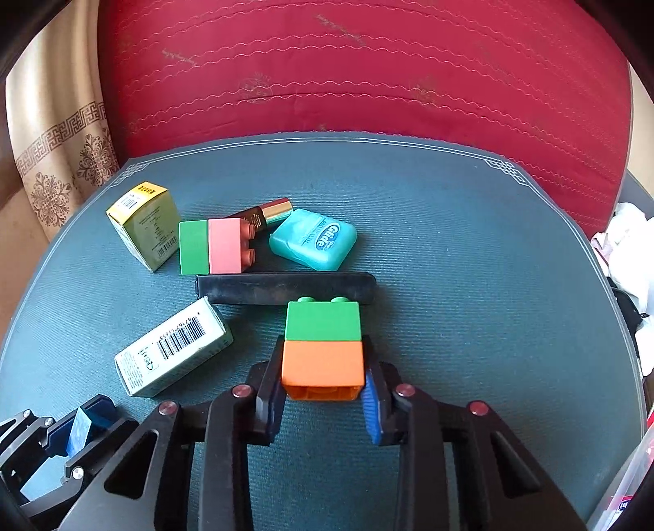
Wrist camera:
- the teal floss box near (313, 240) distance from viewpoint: 154 millimeters.
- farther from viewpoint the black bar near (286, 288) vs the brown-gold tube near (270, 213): The brown-gold tube.
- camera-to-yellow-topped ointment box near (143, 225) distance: 139 millimeters.
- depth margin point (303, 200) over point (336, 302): 109 millimeters.
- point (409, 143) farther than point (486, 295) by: 182 millimeters.
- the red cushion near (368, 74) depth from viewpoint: 329 millimeters.
